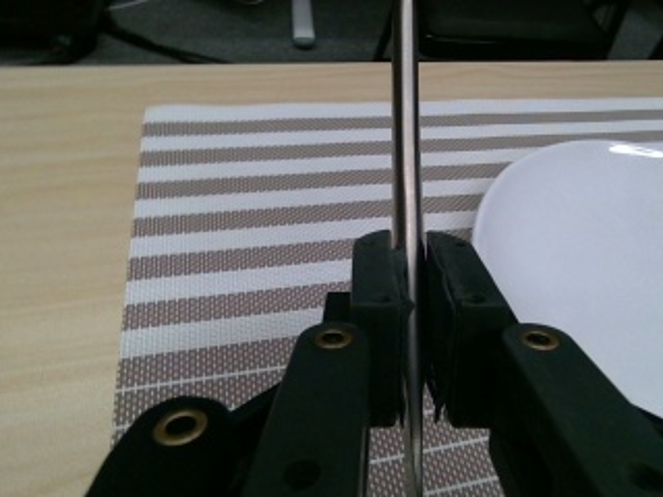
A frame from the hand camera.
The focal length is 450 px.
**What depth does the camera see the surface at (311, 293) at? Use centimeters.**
18.9 cm

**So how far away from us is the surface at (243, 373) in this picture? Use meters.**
0.167 m

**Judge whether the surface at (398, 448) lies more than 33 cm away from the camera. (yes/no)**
no

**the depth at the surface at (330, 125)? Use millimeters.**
259 mm

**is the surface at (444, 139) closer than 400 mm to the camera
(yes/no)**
yes

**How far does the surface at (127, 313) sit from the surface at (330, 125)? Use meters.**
0.146 m

